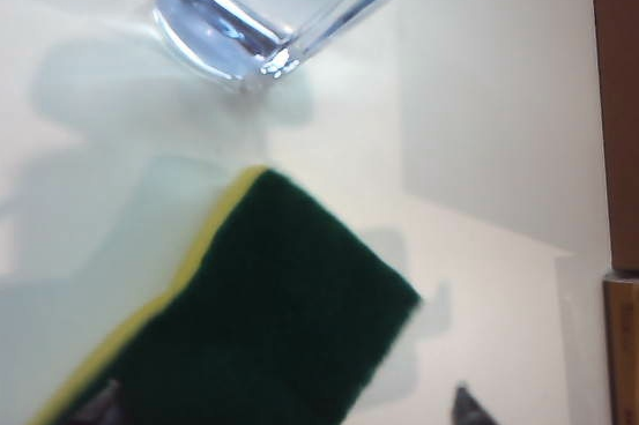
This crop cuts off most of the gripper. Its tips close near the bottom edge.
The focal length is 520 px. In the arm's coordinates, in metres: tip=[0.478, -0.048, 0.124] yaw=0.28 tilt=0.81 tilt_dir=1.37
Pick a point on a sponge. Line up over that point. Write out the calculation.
Sponge: pixel (260, 322)
Where the gripper would land: (198, 358)
Gap right in the picture ≈ 0.020 m
Gap up in the picture ≈ 0.011 m
Picture right, in the arm's axes = (cos(yaw), sin(yaw)) = (cos(0.28), sin(0.28)) = (0.961, 0.276)
Picture up, in the arm's axes = (-sin(yaw), cos(yaw)) = (-0.276, 0.961)
Move = gap right × picture right + gap up × picture up = 0.020 × (0.961, 0.276) + 0.011 × (-0.276, 0.961) = (0.016, 0.016) m
Target = tip + move = (0.478, -0.048) + (0.016, 0.016) = (0.494, -0.032) m
Distance to move = √(0.016² + 0.016²) = 0.023 m
Already lined up (within 0.02 m)? 0.023 ≥ 0.02, so no
